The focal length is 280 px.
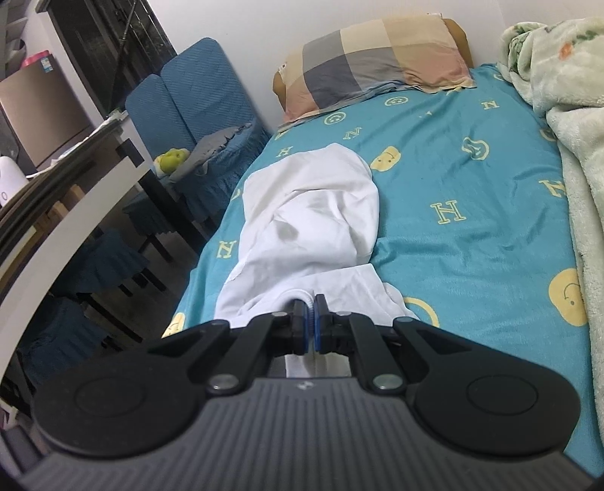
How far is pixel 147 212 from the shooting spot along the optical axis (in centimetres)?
127.5

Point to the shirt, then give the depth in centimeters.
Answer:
[313, 211], 34.0 centimeters

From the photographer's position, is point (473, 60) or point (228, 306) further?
point (473, 60)

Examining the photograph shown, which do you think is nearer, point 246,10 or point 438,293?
point 438,293

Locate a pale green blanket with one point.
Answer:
(566,124)

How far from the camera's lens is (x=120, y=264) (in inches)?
43.83

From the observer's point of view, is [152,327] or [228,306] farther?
[152,327]

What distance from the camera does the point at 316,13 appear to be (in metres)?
0.89

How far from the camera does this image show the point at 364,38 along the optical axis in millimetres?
788

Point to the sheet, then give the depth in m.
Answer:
[471, 234], 0.298 m

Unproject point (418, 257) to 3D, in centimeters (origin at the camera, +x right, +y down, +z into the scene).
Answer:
(13.0, 2.4, 30.8)

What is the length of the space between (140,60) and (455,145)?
1.85 meters

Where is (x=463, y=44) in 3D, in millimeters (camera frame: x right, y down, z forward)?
(569, -701, 719)

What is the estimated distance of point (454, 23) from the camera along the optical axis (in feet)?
2.35

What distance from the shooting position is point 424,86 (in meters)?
0.73

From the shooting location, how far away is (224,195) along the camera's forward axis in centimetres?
116.8

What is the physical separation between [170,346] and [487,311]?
0.889 feet

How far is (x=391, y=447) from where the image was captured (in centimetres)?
3.7

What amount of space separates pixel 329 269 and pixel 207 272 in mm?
308

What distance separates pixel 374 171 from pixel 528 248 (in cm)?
29.9
